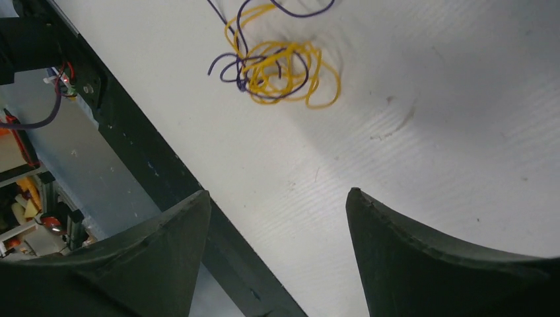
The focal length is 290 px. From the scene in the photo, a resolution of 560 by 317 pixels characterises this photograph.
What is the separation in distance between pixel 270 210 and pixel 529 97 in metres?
0.22

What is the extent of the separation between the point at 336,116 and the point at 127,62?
0.836ft

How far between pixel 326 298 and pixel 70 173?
0.62 metres

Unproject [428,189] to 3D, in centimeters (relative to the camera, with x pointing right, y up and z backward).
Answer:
(10.4, -2.1, -19.4)

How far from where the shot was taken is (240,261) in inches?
14.59

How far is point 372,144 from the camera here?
0.20 meters

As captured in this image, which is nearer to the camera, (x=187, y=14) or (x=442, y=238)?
(x=442, y=238)

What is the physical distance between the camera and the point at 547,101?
140 millimetres

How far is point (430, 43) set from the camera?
0.517 feet

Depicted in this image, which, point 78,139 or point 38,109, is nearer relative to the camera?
point 78,139

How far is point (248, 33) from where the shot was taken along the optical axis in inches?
8.58

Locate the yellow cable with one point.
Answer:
(271, 66)

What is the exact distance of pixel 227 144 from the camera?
28.8cm

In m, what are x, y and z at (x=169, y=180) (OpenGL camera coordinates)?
(-0.148, -0.030, -0.386)

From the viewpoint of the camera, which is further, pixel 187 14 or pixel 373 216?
pixel 187 14

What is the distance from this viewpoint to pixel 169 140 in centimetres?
34.4

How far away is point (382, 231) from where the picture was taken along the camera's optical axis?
9.8 cm

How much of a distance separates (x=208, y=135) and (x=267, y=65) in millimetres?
112
